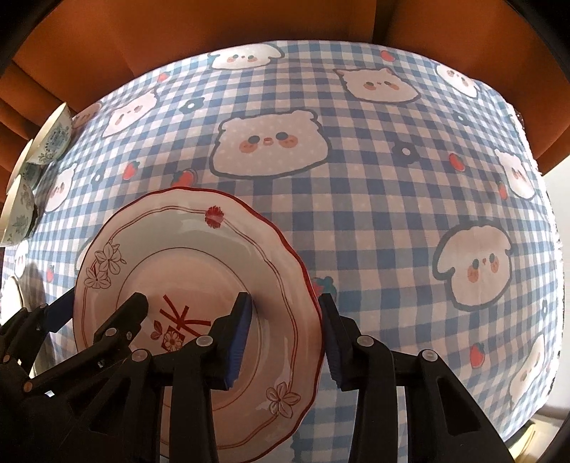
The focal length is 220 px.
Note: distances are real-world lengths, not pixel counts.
Q: How far would I have to move to get from point (x=150, y=116) to point (x=376, y=264) in a straight line?
A: Around 29.0 centimeters.
Q: How far does point (x=376, y=264) lie from the point of view of this shot?
A: Around 14.1 centimeters.
Q: What's the as-the-crow-flies distance from point (x=440, y=251) to point (x=283, y=216)?
A: Around 12.6 centimeters.
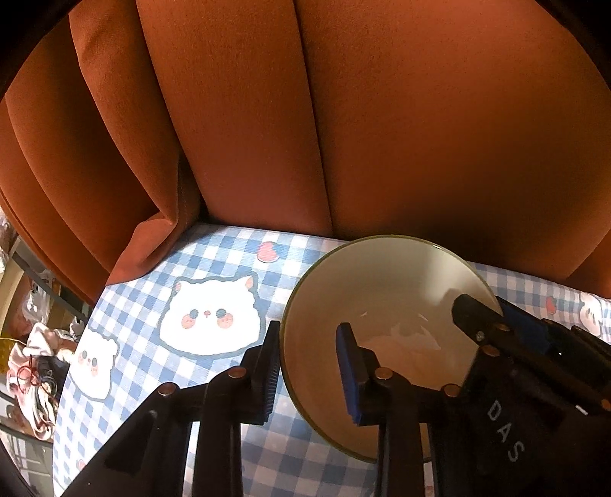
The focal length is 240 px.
Q: How far would I have to move to get from point (x=500, y=292) to point (x=295, y=223) in a straight line?
A: Around 22.1 centimeters.
Q: How far does point (x=353, y=94) lie from the point of view of this shot?
A: Around 10.9 centimeters.
Q: What's the as-the-crow-flies distance from point (x=353, y=94) to point (x=485, y=218)?
A: Around 14.9 centimeters.
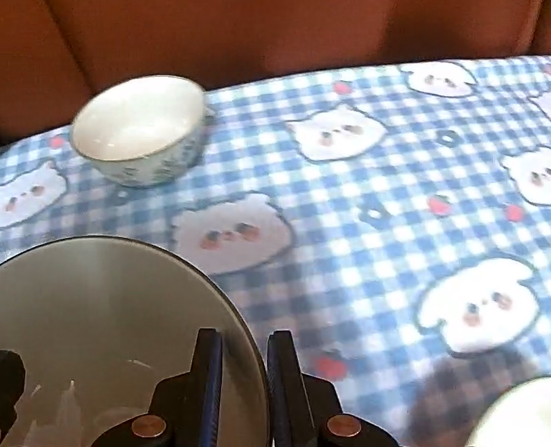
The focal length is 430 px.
Q: How far would I have to move to get from point (x=138, y=34) to point (x=503, y=339) in a straight line?
A: Around 44.0 centimeters.
Q: How far does point (x=138, y=34) lie from the point of view of this shot?
A: Around 39.8 centimeters.
Q: What's the as-the-crow-flies distance from point (x=223, y=183) to point (x=351, y=185)?
A: Around 11.7 centimeters.
